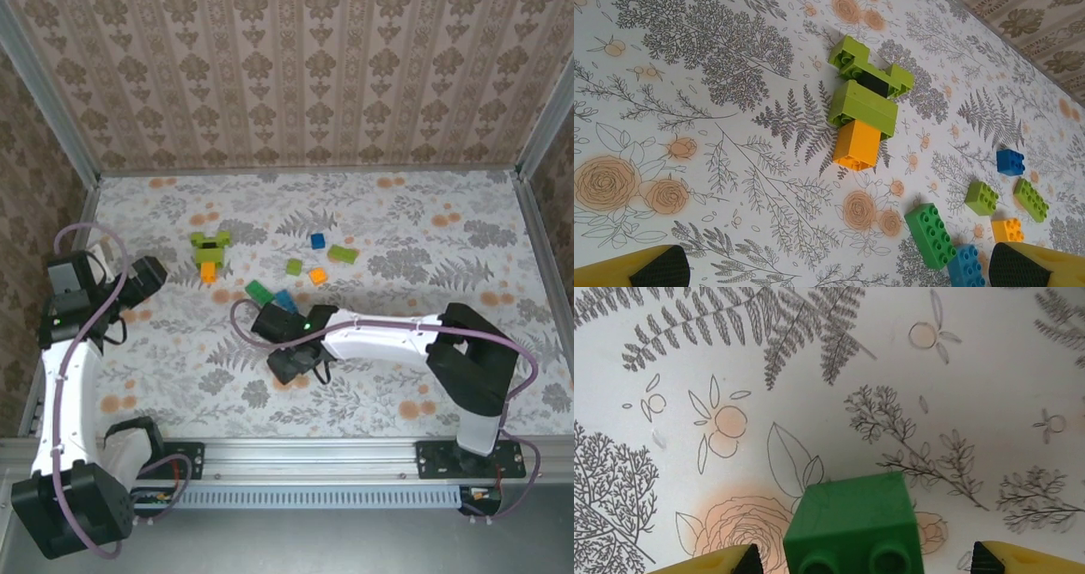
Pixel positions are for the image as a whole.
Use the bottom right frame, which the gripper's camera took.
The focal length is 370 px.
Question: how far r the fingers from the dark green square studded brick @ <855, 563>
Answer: 1.0 cm.

